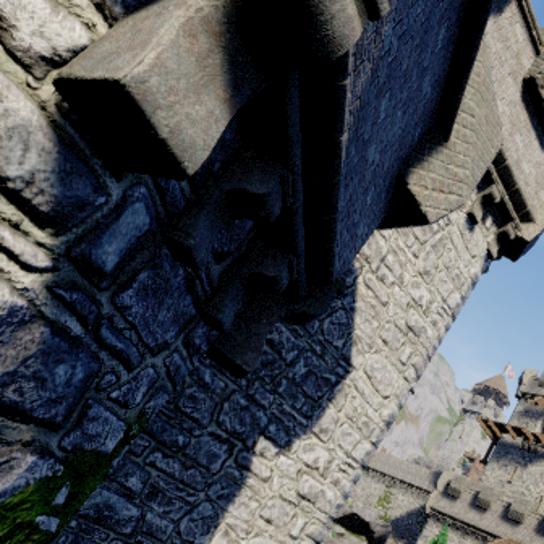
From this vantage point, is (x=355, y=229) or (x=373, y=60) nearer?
(x=373, y=60)

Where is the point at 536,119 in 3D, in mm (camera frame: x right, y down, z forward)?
(5721, -3273, 10961)

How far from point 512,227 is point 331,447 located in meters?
6.24

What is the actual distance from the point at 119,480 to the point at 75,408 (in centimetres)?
360

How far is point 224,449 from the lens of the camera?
24.3 feet

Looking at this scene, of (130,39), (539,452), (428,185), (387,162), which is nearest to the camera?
(130,39)

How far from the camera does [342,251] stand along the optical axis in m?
5.29

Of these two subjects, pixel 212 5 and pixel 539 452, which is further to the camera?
pixel 539 452

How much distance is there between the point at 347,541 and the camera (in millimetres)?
45353

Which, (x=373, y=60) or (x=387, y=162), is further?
(x=387, y=162)

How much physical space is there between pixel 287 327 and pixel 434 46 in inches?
180

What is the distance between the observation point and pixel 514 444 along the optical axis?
45502 mm

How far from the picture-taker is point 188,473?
712cm

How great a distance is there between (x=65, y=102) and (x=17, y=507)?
8.38 ft

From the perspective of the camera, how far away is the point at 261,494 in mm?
7692

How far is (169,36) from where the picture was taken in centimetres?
248

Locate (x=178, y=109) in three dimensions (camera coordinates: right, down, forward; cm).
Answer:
(-37, -67, 249)

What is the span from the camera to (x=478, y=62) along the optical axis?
627 centimetres

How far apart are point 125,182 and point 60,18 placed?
0.71 metres

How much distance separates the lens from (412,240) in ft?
31.0

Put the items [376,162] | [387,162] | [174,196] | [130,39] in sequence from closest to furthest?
[130,39]
[174,196]
[376,162]
[387,162]

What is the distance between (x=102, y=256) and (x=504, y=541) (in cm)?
4071

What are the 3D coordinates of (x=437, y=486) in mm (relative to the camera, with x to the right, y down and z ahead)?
(14281, 18551, 40940)
